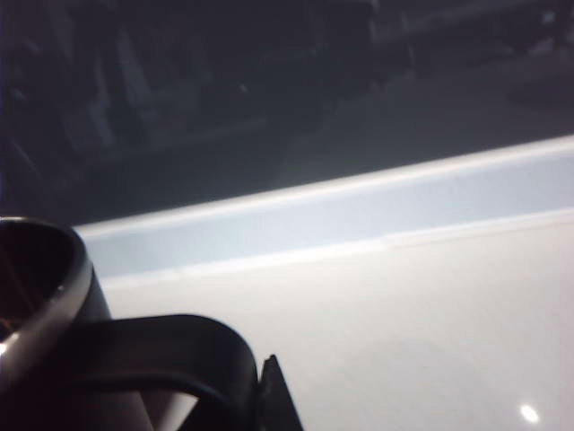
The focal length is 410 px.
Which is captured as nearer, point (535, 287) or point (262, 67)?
point (535, 287)

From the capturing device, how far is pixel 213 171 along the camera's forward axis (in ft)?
1.227

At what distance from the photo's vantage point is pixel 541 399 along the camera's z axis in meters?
0.189

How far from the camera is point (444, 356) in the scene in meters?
0.226

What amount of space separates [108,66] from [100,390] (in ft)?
1.120

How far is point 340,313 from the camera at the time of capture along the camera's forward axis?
0.281m

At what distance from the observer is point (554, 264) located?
0.887 ft

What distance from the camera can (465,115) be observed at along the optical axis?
0.327 metres

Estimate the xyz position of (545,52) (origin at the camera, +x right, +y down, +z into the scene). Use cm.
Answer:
(18.7, -11.9, 30.1)

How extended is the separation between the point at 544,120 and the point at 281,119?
209 mm

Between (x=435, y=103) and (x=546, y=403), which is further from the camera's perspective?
(x=435, y=103)

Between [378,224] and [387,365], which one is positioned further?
[378,224]

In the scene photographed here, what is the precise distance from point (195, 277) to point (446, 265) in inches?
8.62

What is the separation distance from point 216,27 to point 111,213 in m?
0.206

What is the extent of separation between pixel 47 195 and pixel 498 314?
1.337ft

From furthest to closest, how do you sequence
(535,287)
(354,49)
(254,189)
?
(254,189)
(354,49)
(535,287)

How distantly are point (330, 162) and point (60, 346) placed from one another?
301 millimetres

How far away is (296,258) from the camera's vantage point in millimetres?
364

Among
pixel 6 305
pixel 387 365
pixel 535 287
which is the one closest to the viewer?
pixel 6 305

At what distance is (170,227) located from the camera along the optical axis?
380 millimetres

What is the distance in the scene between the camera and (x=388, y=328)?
256 millimetres

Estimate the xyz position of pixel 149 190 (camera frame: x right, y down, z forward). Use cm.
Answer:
(-13.6, -2.2, 39.0)

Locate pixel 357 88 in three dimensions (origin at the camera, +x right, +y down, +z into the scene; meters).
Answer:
(0.052, -0.101, 0.328)
